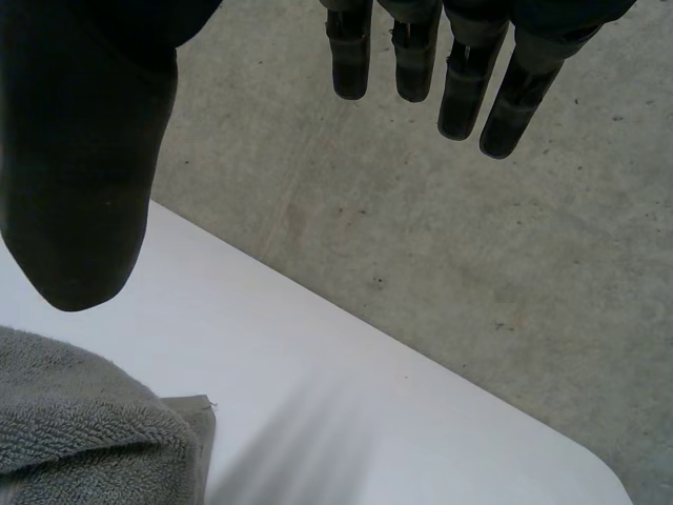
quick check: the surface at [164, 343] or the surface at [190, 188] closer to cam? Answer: surface at [164, 343]
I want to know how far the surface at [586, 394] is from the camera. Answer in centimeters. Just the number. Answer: 62.7
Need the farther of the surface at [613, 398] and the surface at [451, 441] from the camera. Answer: surface at [613, 398]
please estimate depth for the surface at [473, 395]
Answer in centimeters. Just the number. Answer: 64.7
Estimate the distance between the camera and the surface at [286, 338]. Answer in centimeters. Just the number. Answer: 58.1
